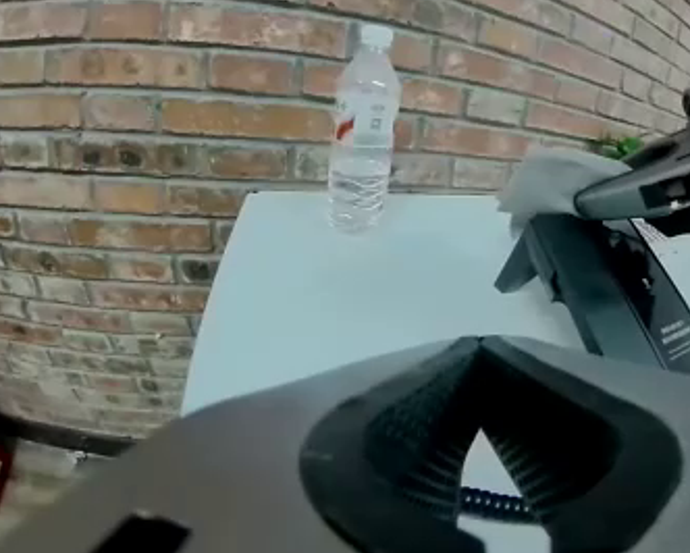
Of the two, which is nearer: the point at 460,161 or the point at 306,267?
the point at 306,267

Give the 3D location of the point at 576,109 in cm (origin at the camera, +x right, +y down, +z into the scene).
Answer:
(41.4, -30.0, 41.1)

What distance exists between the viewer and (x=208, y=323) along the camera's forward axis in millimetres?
260

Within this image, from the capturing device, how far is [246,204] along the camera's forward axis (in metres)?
0.422

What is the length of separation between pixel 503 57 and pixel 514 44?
29 mm

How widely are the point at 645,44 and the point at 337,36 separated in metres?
0.638

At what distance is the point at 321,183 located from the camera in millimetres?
465

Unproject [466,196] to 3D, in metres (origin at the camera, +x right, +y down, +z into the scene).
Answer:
(0.202, -0.133, 0.498)

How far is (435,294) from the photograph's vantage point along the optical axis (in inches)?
11.58

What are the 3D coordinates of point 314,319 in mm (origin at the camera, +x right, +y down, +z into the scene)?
(-24, 34, 270)

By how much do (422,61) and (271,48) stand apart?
207 millimetres

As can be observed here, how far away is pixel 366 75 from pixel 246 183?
0.252 metres

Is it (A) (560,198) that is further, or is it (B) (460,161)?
(B) (460,161)

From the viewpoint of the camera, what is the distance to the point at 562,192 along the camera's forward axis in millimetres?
204

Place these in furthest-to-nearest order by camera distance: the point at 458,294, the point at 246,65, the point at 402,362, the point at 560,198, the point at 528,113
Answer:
the point at 528,113 > the point at 246,65 > the point at 458,294 > the point at 560,198 > the point at 402,362

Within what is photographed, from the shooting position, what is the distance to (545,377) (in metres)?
0.076

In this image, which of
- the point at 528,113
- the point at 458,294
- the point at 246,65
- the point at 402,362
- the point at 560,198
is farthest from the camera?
the point at 528,113

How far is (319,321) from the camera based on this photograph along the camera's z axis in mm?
269

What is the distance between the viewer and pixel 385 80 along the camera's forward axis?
273mm

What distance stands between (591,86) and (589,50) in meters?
0.071

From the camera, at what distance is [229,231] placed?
500 mm

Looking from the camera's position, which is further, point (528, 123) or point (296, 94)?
point (528, 123)

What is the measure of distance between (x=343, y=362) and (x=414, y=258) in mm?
154
